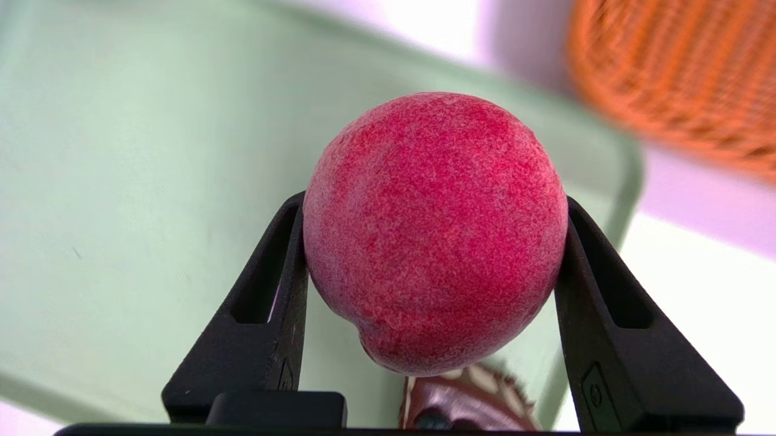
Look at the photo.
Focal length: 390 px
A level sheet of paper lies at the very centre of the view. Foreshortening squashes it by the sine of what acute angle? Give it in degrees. 88
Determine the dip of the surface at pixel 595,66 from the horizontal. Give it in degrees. 8
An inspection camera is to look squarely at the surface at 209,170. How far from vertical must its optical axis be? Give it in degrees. 0
